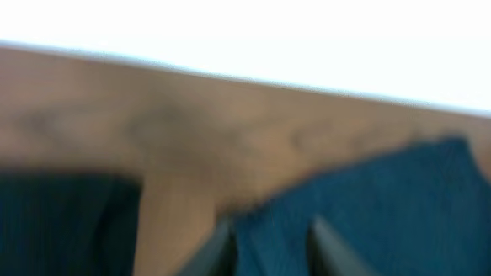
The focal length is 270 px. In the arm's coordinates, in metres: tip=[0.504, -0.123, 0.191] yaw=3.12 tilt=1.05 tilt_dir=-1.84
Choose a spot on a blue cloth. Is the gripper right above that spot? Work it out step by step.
Blue cloth: pixel (424, 219)
Where the gripper would land: (183, 274)
Offset right in the image ~ 0.329 m
Offset up in the image ~ 0.083 m
Image right, in the arm's axes = (cos(yaw), sin(yaw)) = (cos(3.12), sin(3.12)) = (-1.000, 0.022)
Image up, in the arm's axes = (-sin(yaw), cos(yaw)) = (-0.022, -1.000)
Move = offset right * image right + offset up * image up = 0.329 * (-1.000, 0.022) + 0.083 * (-0.022, -1.000) = (-0.331, -0.076) m
Goal = tip + move = (0.504, -0.123) + (-0.331, -0.076) = (0.173, -0.199) m
Length of the move = sqrt((-0.331)**2 + (-0.076)**2) = 0.340 m
Lined up (within 0.02 m)? 0.340 >= 0.02, so no
